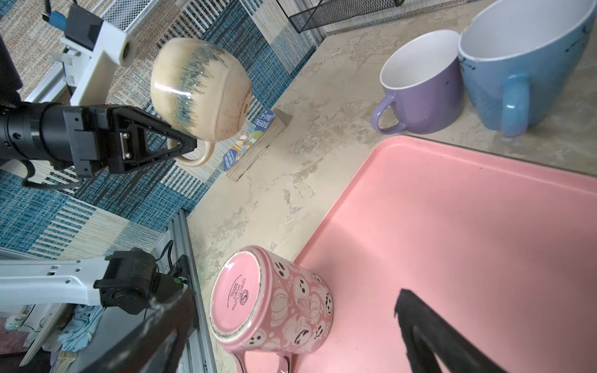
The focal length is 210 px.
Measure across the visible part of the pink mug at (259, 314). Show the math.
Physical span ≈ 13.2 cm
Edge pixels: (212, 292), (321, 344)
Apparent span = √((321 - 212)² + (344 - 292)²) = 121 px
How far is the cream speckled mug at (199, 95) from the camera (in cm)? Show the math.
Physical span ≈ 9.9 cm
Edge pixels: (158, 113), (247, 76)
Apparent span = √((247 - 158)² + (113 - 76)²) = 96 px
Depth = focal length × physical span / apparent span = 210 × 9.9 / 96 = 21.7 cm
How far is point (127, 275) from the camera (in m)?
0.359
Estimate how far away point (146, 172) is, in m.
0.624
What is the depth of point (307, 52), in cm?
74.7
